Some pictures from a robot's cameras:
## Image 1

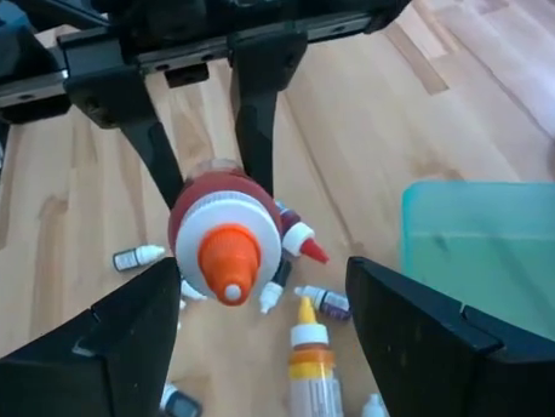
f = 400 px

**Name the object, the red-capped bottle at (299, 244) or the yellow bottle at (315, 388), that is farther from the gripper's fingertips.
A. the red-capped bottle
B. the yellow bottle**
A.

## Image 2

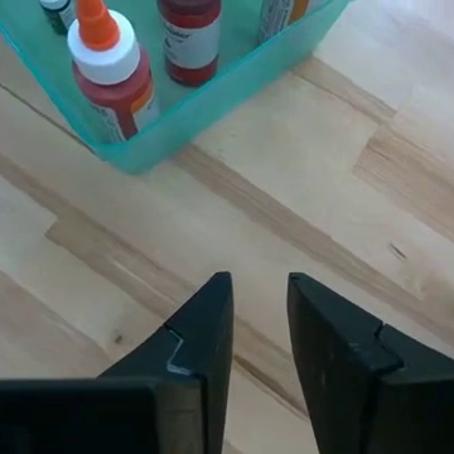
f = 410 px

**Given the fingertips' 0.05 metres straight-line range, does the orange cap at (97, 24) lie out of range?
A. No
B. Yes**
B.

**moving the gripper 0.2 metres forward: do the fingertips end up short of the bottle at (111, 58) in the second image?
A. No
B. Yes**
A.

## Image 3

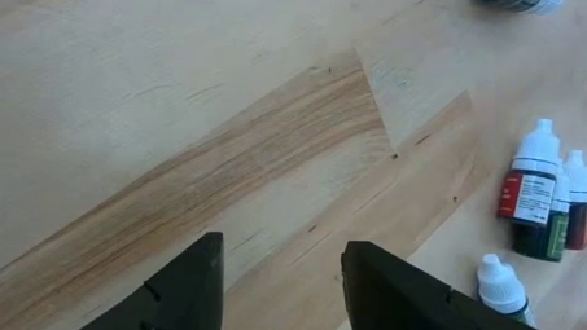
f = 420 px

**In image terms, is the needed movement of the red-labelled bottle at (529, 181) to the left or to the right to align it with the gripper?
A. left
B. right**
A.

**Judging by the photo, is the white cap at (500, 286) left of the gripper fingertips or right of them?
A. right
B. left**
A.

